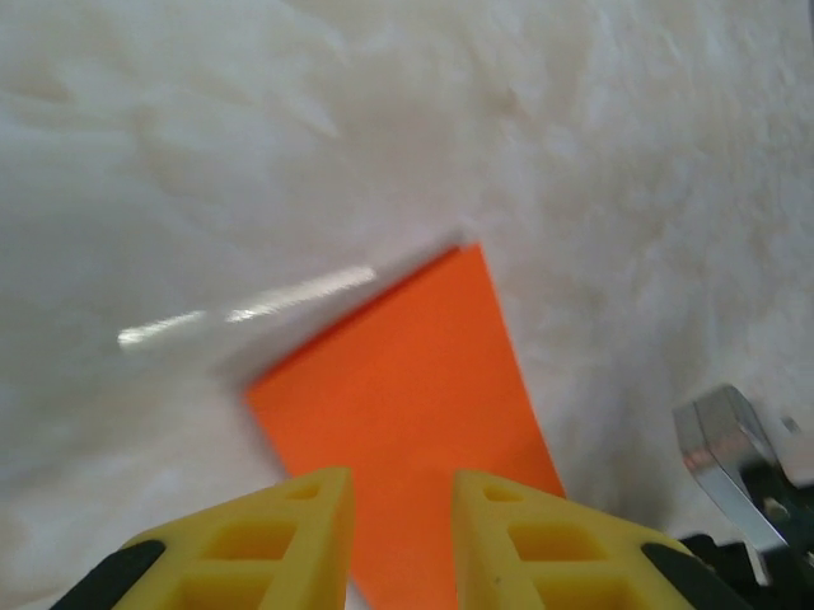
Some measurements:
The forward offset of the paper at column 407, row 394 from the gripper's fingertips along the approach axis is 67mm.
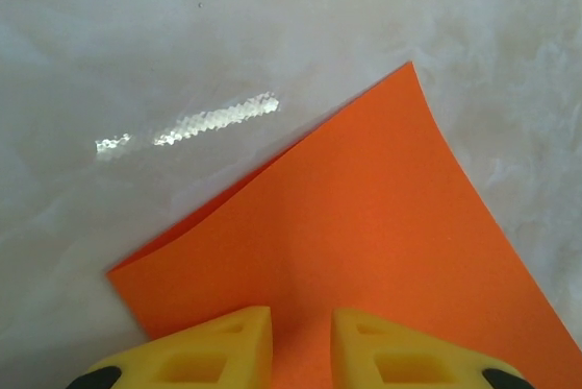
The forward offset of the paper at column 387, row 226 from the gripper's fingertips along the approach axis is 29mm.
